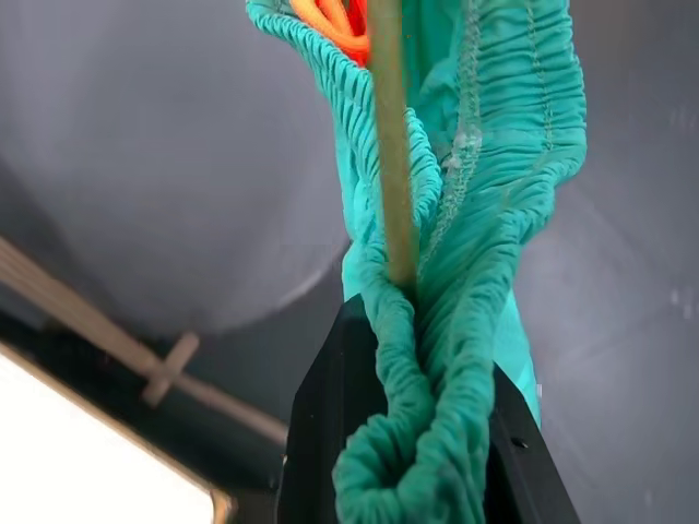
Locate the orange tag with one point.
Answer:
(338,23)

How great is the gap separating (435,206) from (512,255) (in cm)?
2.3

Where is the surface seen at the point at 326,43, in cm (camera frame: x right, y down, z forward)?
(-0.4, -5.4, 10.6)

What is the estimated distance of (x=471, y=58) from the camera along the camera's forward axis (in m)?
0.11

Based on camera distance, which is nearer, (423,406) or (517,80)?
(423,406)

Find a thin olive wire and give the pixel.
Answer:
(387, 141)

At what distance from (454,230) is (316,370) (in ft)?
0.12

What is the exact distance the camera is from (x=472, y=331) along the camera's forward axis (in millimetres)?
62

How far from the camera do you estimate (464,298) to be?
6.5 cm

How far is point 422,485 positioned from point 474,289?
2.8 centimetres

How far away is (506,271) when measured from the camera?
0.07 metres

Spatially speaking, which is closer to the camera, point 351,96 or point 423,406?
point 423,406

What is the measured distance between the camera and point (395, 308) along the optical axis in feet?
0.22

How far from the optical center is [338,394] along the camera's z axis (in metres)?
0.06

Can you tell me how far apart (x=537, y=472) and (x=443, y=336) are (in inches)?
0.90

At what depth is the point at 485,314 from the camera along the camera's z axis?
0.207 feet

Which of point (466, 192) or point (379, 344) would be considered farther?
point (466, 192)

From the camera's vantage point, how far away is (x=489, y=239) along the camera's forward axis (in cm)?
7.4

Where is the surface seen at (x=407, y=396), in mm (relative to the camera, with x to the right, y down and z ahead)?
(9, 19, 61)
